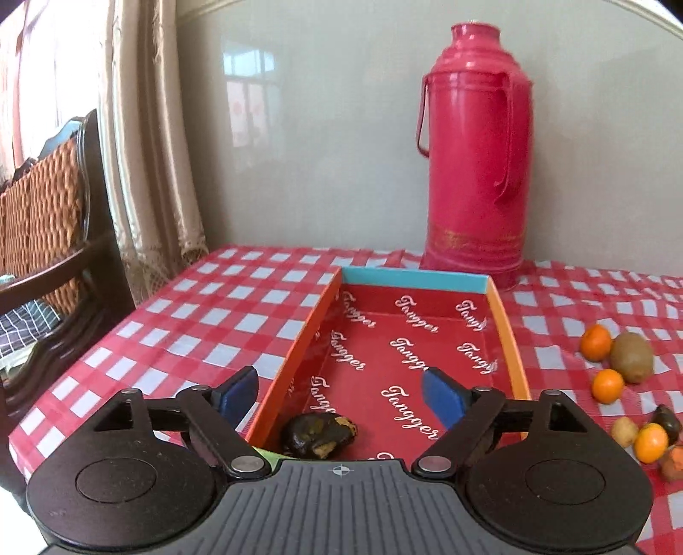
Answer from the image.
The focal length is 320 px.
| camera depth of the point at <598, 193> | 15.4 inches |
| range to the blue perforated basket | No blue perforated basket in this image |
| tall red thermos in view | YES |
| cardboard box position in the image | <506, 337> |
